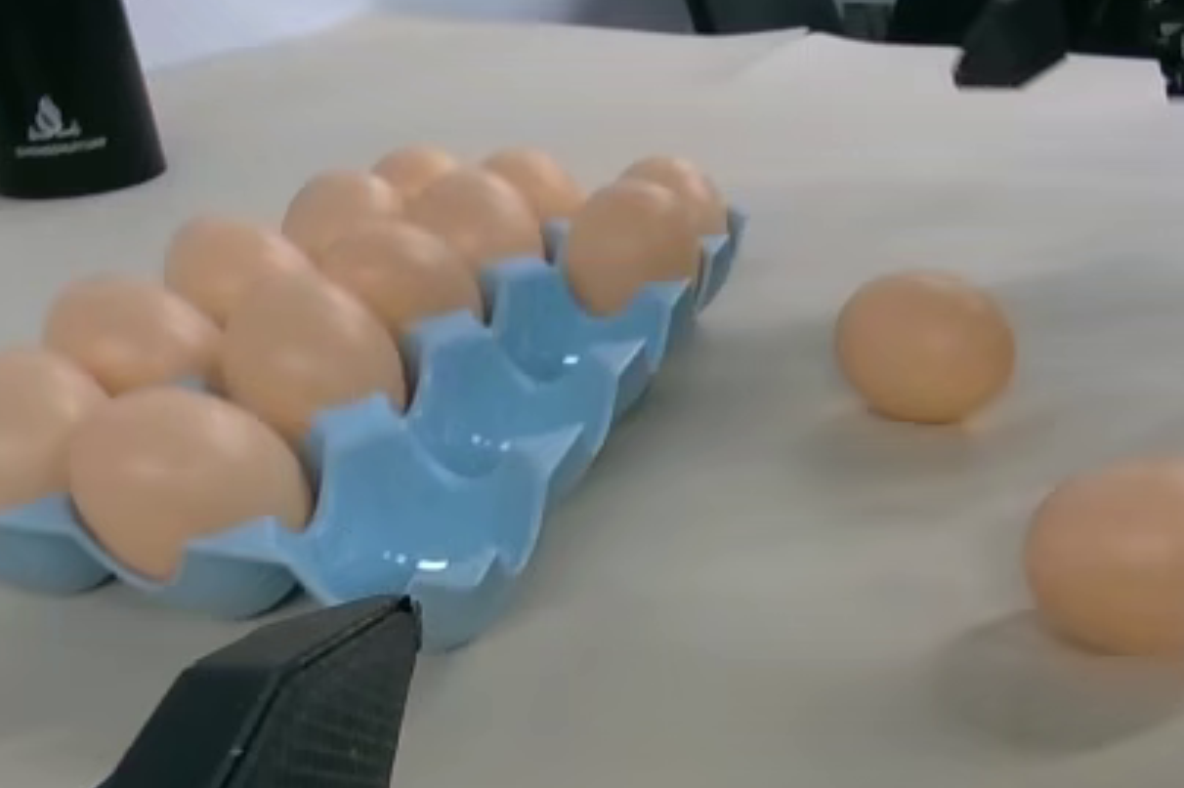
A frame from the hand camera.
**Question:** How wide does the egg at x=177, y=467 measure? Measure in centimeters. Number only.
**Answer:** 4.0

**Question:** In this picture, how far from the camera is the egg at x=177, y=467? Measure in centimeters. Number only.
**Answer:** 22.0

